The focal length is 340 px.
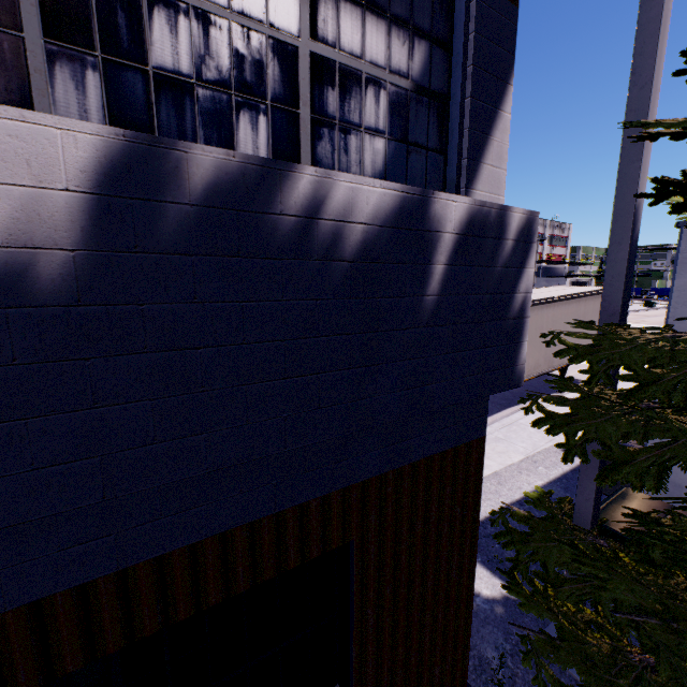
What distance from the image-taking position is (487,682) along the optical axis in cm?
387

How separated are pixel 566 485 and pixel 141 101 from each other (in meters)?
9.23

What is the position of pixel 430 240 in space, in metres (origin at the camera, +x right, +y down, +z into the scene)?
(0.57, -0.67, 2.25)

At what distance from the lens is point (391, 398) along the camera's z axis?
227cm

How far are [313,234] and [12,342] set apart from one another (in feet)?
4.31

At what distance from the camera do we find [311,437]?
198 centimetres

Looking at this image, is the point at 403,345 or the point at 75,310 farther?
the point at 403,345

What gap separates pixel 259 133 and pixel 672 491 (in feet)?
23.4

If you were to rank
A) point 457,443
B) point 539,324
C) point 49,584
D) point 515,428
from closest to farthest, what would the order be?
point 49,584, point 457,443, point 515,428, point 539,324

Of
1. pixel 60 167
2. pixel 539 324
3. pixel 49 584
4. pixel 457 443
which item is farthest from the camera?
pixel 539 324

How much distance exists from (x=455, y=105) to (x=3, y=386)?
123 inches

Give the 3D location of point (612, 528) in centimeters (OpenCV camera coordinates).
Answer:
(356, 245, 455)

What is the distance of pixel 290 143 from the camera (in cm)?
200

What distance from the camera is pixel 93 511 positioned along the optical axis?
1627 mm

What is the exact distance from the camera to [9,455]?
1282 mm

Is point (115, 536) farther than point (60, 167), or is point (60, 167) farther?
point (115, 536)

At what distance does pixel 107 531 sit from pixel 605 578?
244 centimetres

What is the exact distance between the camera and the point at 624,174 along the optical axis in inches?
125

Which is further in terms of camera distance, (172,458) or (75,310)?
(172,458)

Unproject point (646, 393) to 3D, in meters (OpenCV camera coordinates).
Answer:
(1.98, 0.33, 2.25)

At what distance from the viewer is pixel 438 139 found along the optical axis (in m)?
2.59

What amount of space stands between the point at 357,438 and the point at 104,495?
1.47m

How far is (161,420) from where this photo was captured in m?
1.54
